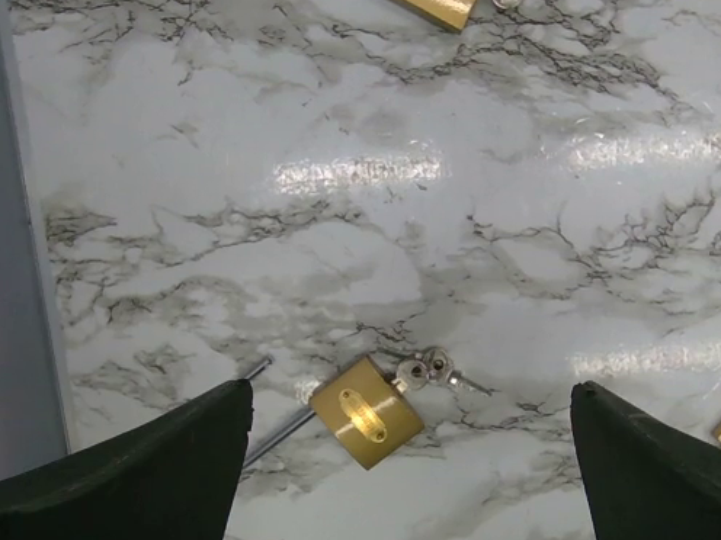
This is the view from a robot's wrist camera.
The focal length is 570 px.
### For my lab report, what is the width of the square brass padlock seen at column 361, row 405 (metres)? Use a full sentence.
To grasp the square brass padlock seen at column 361, row 405, the gripper must open about 0.045 m.

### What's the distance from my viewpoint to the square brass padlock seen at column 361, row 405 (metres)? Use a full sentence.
Relative to the camera, the square brass padlock seen at column 361, row 405 sits at a depth of 0.335 m.

